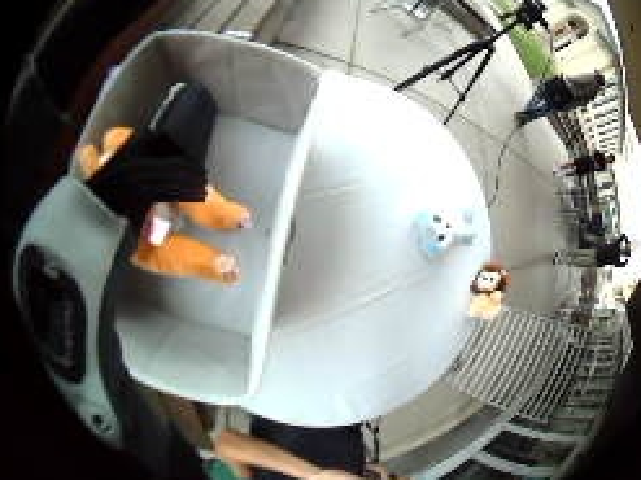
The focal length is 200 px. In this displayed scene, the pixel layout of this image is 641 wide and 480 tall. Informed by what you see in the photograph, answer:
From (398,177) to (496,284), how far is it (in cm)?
38.0

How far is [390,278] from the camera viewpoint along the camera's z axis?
0.355 metres

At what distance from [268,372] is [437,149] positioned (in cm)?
56.0

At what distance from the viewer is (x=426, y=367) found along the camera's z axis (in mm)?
388

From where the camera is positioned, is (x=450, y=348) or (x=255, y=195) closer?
(x=255, y=195)

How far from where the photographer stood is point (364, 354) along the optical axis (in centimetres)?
34.8

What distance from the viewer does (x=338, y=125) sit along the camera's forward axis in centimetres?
31.0

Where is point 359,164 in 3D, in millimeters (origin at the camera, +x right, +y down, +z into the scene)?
(67, -133, 324)

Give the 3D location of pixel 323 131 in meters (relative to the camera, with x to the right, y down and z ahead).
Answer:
(0.000, -0.185, 0.305)

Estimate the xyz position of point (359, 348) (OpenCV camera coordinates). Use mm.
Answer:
(67, 210, 345)

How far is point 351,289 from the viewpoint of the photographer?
1.103 feet

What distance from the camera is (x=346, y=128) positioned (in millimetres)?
313

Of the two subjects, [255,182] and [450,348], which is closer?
[255,182]

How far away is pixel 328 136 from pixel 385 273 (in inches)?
10.60

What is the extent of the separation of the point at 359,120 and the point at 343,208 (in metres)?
0.172

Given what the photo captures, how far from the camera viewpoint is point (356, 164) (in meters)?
0.323

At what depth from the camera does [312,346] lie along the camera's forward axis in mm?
323

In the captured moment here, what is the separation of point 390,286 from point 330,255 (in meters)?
0.136

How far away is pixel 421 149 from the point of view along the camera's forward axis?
1.145 feet

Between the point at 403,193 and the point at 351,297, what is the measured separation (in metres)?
0.218
